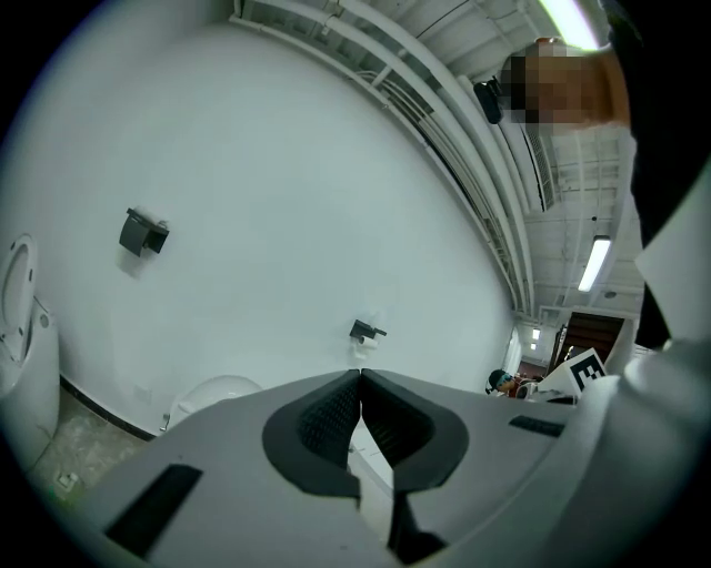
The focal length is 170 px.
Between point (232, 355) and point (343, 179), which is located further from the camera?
point (343, 179)

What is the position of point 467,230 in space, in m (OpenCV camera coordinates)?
(1.106, -0.557, 1.473)

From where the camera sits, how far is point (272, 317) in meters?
0.669

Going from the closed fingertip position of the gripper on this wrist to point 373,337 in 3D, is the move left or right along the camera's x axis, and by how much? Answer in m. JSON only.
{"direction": "right", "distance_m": 0.079}

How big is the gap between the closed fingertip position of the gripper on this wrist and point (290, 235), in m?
0.697

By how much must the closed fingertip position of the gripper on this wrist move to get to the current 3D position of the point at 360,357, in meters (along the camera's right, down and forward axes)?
(0.008, 0.325, 0.722)

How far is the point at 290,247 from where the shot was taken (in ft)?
2.250

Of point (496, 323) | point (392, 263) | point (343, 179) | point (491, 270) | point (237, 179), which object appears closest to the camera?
point (237, 179)

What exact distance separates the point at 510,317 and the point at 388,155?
149.17 inches

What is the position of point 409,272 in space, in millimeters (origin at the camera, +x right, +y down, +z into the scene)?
(337, -83, 1056)

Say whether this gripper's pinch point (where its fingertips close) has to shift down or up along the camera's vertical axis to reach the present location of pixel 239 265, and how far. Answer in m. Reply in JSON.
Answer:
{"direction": "up", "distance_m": 0.131}

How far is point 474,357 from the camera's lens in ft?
5.985

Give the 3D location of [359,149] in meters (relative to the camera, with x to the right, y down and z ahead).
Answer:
(0.012, -0.783, 0.808)

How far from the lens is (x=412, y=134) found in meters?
1.033

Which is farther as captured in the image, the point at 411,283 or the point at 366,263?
the point at 411,283

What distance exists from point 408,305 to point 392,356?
0.353m

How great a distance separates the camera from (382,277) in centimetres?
94.8

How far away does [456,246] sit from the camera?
1.353 meters

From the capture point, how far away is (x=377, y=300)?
0.943 meters

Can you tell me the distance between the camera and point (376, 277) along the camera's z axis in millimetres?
926

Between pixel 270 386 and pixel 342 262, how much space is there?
69.6 centimetres

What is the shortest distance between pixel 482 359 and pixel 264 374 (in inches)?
108.47

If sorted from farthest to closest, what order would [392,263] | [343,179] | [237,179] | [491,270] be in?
1. [491,270]
2. [392,263]
3. [343,179]
4. [237,179]

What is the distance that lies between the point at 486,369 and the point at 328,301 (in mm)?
3009

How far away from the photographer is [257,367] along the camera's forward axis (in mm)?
638

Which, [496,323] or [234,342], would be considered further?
[496,323]

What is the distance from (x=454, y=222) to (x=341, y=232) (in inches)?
44.89
